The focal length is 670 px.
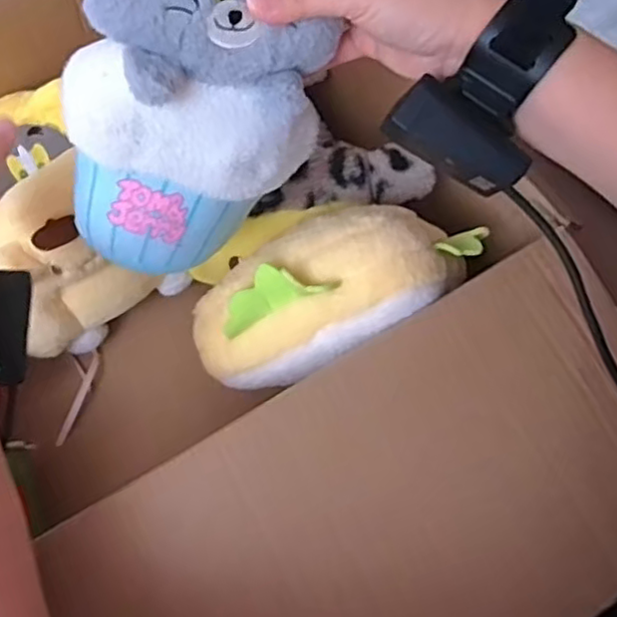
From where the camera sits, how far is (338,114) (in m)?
0.666

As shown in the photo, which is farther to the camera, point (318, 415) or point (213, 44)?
point (318, 415)

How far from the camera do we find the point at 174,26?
325 millimetres

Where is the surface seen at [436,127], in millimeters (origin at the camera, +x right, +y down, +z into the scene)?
(62, -92, 341)

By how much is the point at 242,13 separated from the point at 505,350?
0.274m

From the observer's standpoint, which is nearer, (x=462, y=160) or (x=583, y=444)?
(x=462, y=160)

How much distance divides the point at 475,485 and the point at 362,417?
0.268 feet

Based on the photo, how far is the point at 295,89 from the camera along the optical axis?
0.356 meters

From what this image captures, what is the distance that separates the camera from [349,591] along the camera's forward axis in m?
0.420

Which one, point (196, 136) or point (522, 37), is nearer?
point (522, 37)

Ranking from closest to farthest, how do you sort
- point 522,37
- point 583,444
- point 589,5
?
point 522,37 → point 583,444 → point 589,5

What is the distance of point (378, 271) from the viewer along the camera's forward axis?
0.440 metres

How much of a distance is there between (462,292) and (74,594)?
0.298m

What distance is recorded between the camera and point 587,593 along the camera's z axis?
1.508 feet

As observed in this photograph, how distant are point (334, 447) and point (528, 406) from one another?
132 millimetres

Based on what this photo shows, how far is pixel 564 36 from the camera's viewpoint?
1.059 ft

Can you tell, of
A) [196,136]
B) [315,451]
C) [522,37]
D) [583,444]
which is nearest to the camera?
[522,37]

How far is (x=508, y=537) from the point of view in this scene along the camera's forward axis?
0.452m

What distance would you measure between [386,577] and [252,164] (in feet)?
0.833

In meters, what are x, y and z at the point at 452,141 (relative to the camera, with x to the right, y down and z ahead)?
(0.070, -0.086, 0.344)

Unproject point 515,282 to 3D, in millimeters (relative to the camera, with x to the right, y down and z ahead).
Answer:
(134, -21, 476)

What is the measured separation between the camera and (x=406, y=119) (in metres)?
0.340

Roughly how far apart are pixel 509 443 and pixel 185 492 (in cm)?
20.7
